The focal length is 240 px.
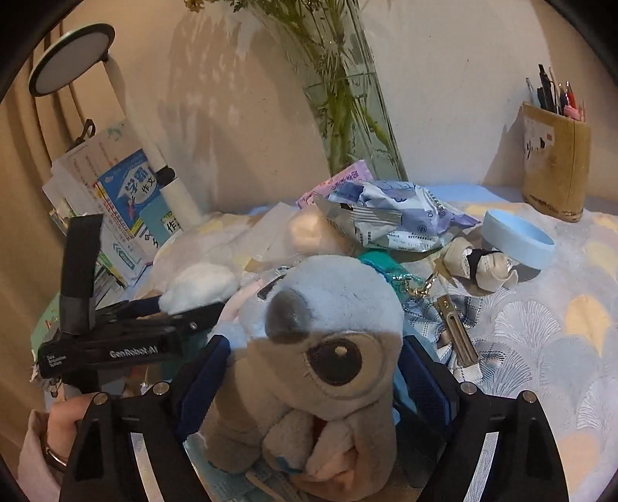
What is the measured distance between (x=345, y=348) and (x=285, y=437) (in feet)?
0.15

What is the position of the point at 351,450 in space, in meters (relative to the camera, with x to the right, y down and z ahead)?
(0.017, 0.076, 0.067)

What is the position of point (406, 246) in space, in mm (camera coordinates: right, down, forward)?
(70, -4, 162)

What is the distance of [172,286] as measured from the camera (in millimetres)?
200

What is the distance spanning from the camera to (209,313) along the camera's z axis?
16.7cm

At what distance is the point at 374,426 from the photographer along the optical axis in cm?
6.8

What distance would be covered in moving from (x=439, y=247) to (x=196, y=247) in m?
0.31

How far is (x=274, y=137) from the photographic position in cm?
32.7

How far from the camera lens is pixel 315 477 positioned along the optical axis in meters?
0.06

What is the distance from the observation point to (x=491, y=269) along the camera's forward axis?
0.12m

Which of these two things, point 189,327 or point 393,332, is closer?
point 393,332

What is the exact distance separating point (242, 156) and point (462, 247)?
34.5 centimetres

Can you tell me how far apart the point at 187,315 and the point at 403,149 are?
0.30m

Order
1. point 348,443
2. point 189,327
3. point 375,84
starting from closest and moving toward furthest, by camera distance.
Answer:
point 348,443
point 189,327
point 375,84

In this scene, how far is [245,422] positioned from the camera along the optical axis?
79 mm

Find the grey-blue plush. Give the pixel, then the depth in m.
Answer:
[320,348], 0.077 m

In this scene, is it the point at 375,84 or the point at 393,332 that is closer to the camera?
the point at 393,332

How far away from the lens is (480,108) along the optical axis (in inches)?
7.71
